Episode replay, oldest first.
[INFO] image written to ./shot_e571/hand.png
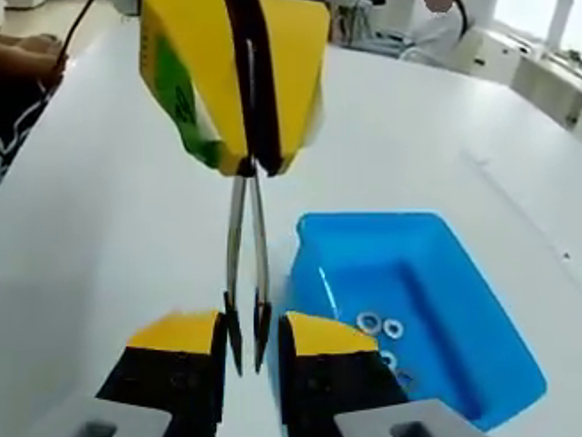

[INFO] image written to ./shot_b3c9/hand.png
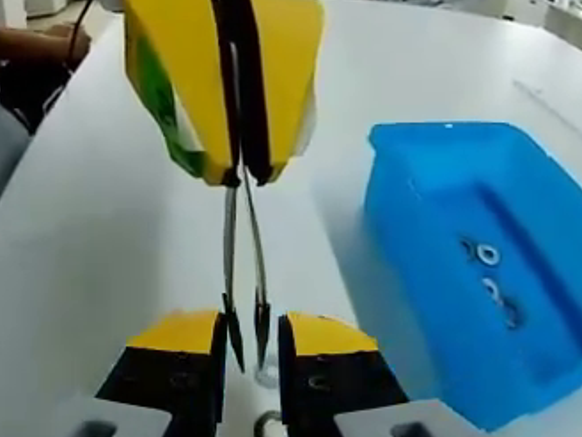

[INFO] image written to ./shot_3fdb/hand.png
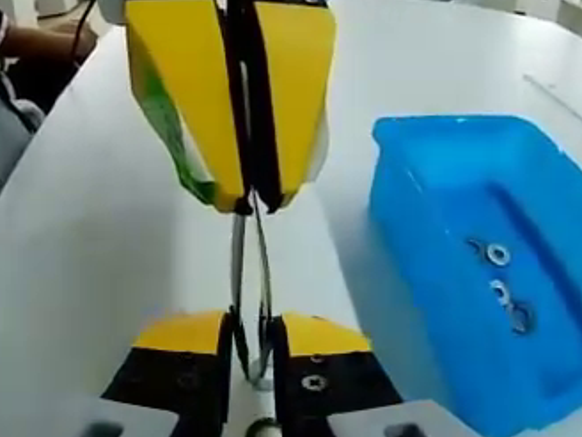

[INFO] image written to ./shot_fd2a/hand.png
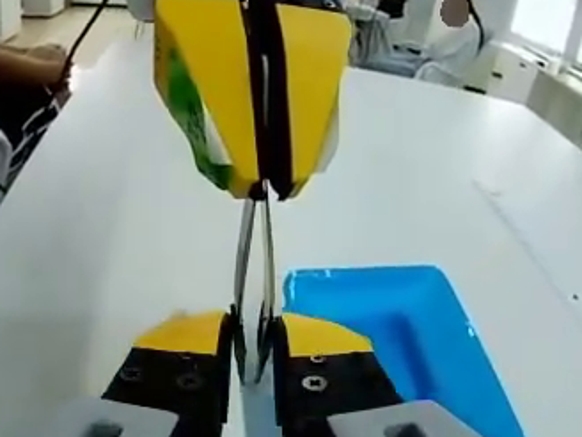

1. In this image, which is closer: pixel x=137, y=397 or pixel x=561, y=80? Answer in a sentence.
Pretty sure it's pixel x=137, y=397.
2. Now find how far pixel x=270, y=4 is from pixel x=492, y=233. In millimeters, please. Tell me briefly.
approx 421 millimeters
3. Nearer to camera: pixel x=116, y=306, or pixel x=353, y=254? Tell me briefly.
Going with pixel x=116, y=306.
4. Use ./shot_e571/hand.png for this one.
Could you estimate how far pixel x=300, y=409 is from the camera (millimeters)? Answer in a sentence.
The camera is 71 millimeters from pixel x=300, y=409.
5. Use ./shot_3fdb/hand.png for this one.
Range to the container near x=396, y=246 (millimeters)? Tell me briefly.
Around 191 millimeters.
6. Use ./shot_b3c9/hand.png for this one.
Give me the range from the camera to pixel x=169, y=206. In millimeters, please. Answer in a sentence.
Pixel x=169, y=206 sits about 219 millimeters away.
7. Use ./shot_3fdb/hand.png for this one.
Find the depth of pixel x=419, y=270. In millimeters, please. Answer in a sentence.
Pixel x=419, y=270 sits about 168 millimeters away.
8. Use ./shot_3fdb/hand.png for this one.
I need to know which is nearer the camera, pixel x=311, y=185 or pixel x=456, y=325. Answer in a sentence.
Pixel x=456, y=325 is closer.
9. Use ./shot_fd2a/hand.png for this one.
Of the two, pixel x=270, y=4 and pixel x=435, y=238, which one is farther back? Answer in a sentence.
Pixel x=435, y=238, it's more distant.
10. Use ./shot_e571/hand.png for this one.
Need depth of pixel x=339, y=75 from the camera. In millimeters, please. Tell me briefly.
677 millimeters.
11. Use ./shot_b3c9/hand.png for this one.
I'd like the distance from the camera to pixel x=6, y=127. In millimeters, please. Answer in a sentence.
It's 232 millimeters away.
